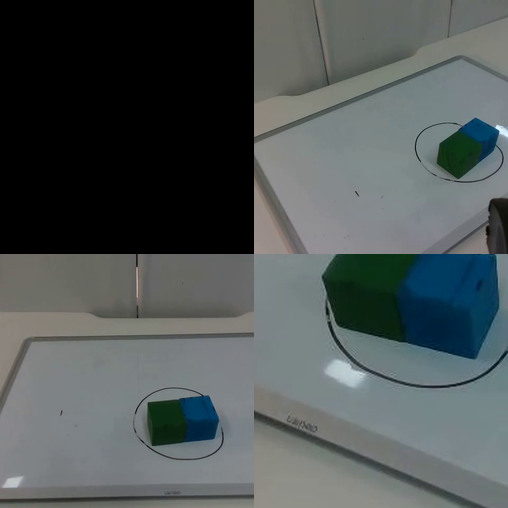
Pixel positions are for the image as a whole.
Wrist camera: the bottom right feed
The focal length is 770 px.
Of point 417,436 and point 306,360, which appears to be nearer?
point 417,436

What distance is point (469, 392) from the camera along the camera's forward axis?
47.1cm

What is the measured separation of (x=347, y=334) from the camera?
514 mm

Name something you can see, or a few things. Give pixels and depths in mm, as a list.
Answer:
- cubes (410, 297): 460 mm

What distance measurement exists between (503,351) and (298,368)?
0.131 metres

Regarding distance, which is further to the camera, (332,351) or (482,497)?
(332,351)

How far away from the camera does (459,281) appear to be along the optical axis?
1.513ft

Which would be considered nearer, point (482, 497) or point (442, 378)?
point (482, 497)

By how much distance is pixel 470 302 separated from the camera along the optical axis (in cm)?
45.1

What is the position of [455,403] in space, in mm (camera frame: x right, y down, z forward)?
(45, 14, 468)

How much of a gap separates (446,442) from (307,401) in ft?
0.306

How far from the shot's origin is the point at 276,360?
51.0 cm

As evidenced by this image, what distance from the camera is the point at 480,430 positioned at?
0.453m

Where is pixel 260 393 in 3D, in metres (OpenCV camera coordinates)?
(-0.074, 0.008, 0.495)

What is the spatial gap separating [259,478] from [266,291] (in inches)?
5.95

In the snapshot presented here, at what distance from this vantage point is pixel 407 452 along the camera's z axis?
451mm

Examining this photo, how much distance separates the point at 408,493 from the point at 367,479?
26mm

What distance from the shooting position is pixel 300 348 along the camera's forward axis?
1.686 feet
